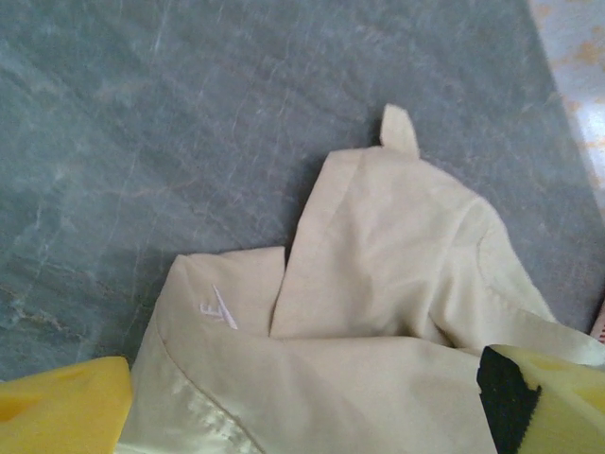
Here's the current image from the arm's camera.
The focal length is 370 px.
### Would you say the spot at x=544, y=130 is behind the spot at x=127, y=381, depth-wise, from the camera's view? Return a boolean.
true

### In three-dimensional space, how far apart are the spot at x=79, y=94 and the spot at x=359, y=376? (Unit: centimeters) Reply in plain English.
About 20.0 cm.

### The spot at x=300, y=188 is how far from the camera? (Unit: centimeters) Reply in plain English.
22.7 cm.

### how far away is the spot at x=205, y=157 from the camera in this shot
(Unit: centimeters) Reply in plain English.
Roughly 19.1 cm.

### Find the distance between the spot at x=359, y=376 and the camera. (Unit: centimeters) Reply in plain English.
The spot at x=359, y=376 sits about 21.4 cm away.

